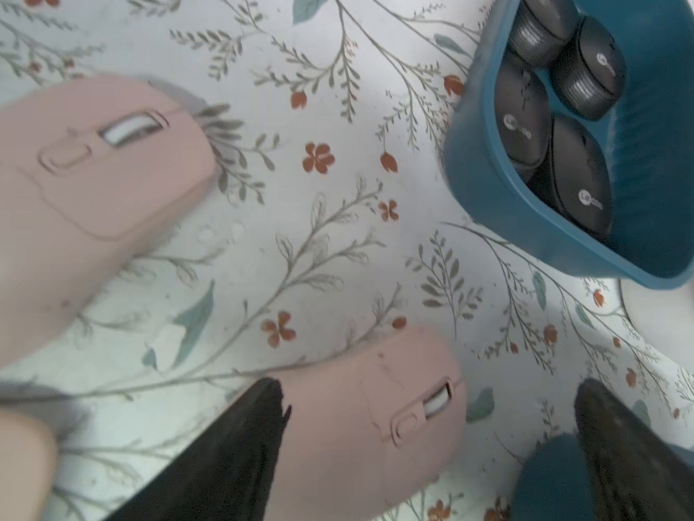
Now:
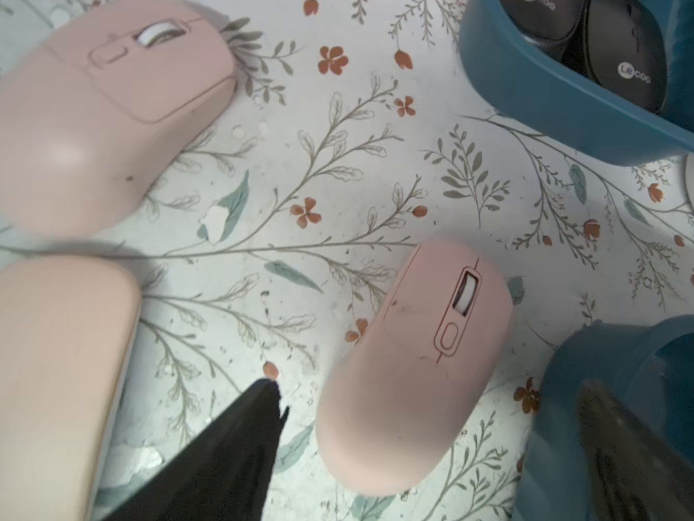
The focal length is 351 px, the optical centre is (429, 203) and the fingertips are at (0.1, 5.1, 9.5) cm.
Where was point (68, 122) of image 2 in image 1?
out of view
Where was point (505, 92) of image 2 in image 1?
[481, 203]
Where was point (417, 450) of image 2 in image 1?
out of view
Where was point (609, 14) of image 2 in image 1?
[569, 143]
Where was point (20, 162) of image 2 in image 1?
out of view
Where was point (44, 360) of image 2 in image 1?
out of view
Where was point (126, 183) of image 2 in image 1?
[60, 309]
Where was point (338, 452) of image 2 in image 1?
out of view
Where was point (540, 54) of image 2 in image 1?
[517, 178]
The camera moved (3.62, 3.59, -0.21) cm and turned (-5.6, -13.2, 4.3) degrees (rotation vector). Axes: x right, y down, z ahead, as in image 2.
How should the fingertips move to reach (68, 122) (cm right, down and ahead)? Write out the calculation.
Match in image 1: out of view, so can't triangulate
Depth by eye: about 13.1 cm
Right of the camera: about -13.5 cm
Down from the camera: about -2.8 cm
From the fingertips = (right, down, depth) - fingertips = (-13.5, -2.8, 13.1) - (0.1, 5.1, 9.5) = (-13.6, -7.9, 3.6) cm
Between the fingers? no
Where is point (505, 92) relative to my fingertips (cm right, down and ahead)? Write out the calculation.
Match in image 1: (481, 203)
Lens distortion: small, but non-square pixels can throw off triangulation
Depth by eye: about 18.2 cm
Right of the camera: about 3.9 cm
Down from the camera: about -5.4 cm
From the fingertips = (right, down, depth) - fingertips = (3.9, -5.4, 18.2) - (0.1, 5.1, 9.5) = (3.8, -10.5, 8.7) cm
Between the fingers? no
